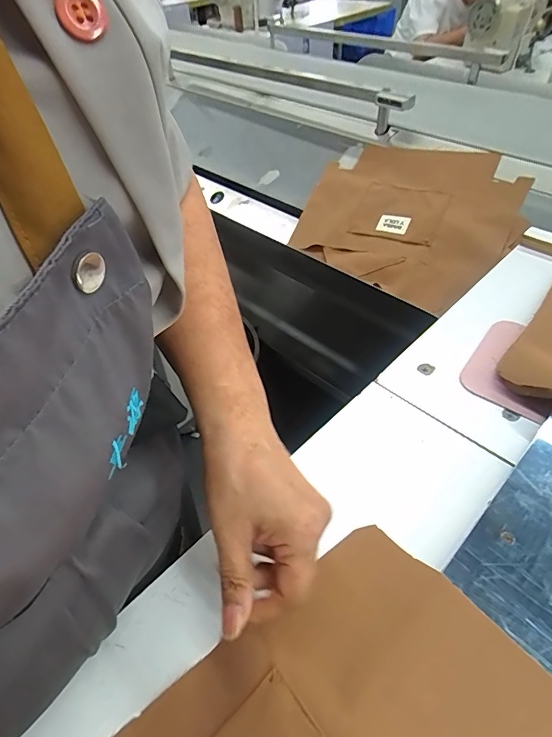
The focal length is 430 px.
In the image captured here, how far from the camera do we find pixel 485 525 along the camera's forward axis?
319mm

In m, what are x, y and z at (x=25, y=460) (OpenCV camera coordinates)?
(-0.076, 0.028, 0.131)

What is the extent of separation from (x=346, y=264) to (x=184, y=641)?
720mm

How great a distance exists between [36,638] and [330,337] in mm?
1478

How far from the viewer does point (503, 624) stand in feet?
0.902

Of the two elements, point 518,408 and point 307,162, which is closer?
point 518,408

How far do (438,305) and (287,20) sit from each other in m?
2.083

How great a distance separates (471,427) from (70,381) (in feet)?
1.186

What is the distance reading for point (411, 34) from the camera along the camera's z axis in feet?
5.548

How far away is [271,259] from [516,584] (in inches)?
32.98

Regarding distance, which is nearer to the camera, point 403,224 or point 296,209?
point 403,224

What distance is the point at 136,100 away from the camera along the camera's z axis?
151 millimetres

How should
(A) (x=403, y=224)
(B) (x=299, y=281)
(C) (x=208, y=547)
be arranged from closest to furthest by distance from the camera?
1. (C) (x=208, y=547)
2. (A) (x=403, y=224)
3. (B) (x=299, y=281)

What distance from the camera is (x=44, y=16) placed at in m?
0.130

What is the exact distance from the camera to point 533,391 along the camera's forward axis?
398mm

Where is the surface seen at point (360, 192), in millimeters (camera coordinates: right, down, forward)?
(178, -371, 908)

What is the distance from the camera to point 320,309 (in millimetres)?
1603

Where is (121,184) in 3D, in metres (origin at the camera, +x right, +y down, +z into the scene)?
(-0.057, -0.068, 0.160)

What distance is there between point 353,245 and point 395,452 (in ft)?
1.861

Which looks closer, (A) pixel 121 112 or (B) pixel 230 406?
(A) pixel 121 112

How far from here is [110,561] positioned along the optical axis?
0.819 feet

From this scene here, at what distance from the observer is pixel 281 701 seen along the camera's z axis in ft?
0.842

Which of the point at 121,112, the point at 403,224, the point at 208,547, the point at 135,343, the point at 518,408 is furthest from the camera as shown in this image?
the point at 403,224
